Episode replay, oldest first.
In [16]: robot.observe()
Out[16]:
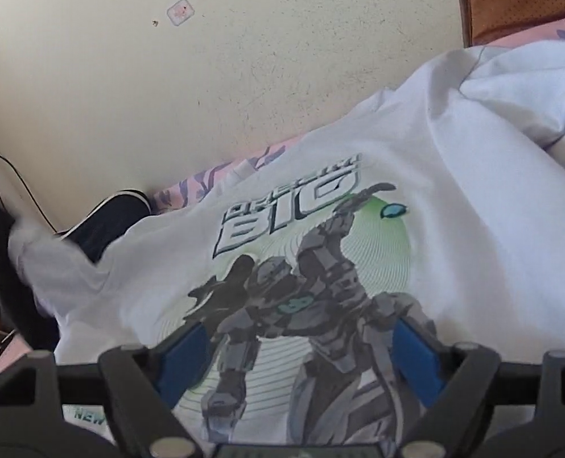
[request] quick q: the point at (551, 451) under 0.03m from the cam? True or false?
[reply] false
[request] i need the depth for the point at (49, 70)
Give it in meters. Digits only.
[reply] 0.492
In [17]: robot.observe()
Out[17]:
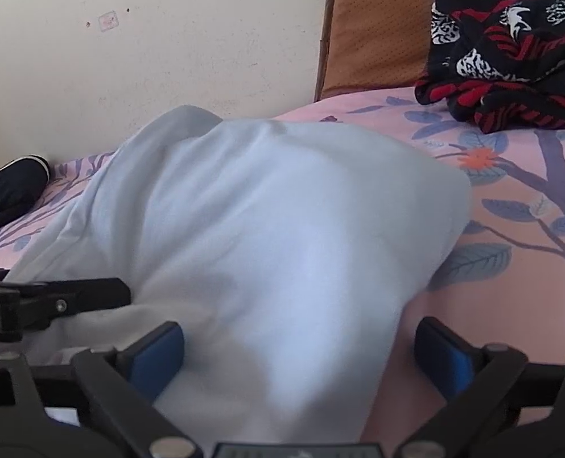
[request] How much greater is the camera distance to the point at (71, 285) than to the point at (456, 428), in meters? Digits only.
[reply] 0.094
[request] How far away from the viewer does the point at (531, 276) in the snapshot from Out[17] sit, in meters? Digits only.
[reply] 0.139
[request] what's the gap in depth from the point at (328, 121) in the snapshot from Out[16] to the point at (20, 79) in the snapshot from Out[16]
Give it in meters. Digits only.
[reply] 0.098
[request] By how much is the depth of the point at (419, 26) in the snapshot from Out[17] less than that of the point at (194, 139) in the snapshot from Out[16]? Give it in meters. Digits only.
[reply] 0.118
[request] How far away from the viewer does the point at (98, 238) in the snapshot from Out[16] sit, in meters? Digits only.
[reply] 0.467
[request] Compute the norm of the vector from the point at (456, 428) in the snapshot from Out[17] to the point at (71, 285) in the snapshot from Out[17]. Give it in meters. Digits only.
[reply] 0.148
